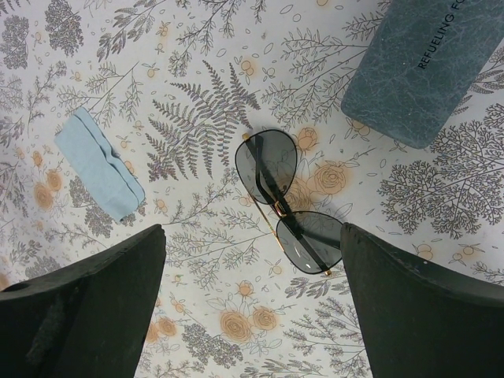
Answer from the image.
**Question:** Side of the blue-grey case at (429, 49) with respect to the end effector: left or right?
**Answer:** right

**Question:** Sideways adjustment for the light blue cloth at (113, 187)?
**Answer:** left: 170 mm

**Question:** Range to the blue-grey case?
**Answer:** 186 mm

